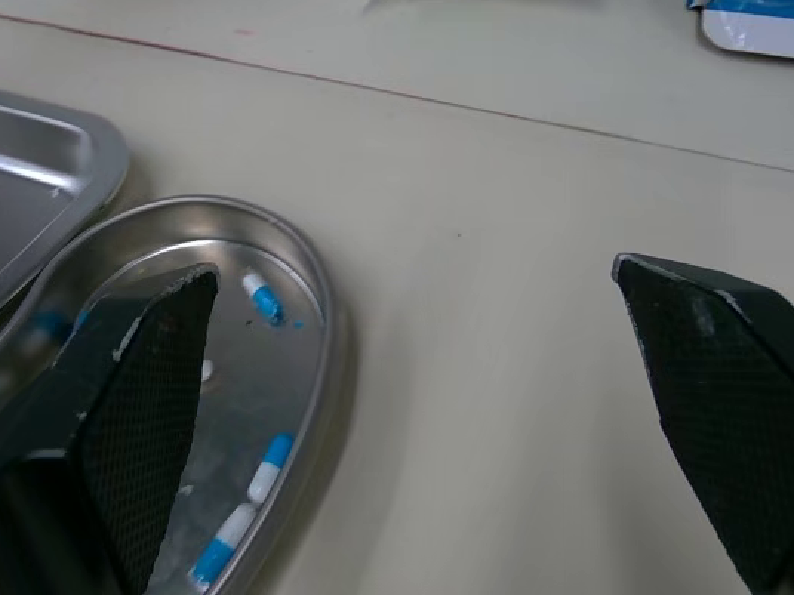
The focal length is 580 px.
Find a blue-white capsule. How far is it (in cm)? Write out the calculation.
Position in the image: (276, 455)
Edges: (252, 500), (287, 435)
Apparent size = sqrt((287 - 252)^2 + (500 - 435)^2) = 74 px
Actual size: about 2.0 cm
Depth = focal length * actual size / apparent size = 580 * 2.0 / 74 = 15.7 cm
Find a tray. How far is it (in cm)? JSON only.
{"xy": [276, 381], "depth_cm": 18.6}
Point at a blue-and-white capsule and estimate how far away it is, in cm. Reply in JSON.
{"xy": [262, 295], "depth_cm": 20.4}
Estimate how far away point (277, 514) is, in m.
0.146
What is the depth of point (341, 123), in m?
0.276
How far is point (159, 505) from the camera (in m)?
0.072
